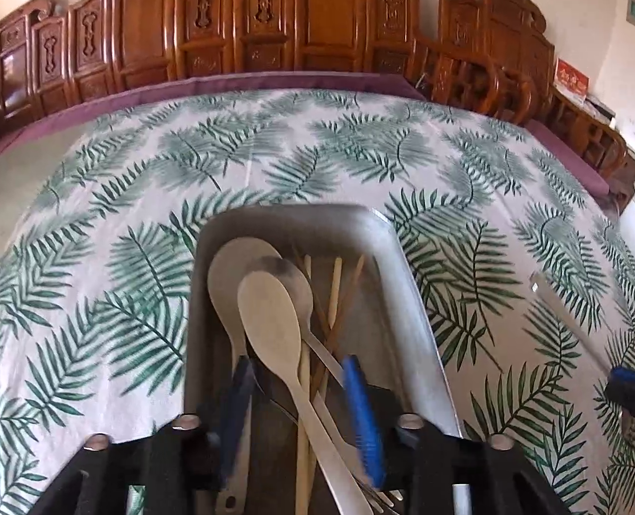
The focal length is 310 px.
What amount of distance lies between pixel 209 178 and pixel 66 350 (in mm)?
215

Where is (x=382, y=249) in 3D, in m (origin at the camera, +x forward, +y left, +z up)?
(0.201, -0.043, 0.006)

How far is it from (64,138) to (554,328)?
2.487 ft

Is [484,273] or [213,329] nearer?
[213,329]

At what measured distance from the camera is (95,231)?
24.0 cm

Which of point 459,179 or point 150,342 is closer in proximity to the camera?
point 150,342

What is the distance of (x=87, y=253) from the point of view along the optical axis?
0.22m

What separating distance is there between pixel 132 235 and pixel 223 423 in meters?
0.23

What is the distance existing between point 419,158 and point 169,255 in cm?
31.4

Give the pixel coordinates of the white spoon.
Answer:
(279,342)

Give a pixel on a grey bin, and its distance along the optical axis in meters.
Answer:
(414, 307), 0.159 meters

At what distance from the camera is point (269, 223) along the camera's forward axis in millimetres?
199

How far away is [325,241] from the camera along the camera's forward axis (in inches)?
8.50

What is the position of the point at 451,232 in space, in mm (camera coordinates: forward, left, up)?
(275, -129, 26)

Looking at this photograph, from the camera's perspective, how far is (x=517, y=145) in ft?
1.62

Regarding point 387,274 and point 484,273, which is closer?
point 387,274

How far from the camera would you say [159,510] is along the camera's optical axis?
3.9 cm

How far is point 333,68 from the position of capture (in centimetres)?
99.7

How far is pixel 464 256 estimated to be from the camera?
25.8 centimetres
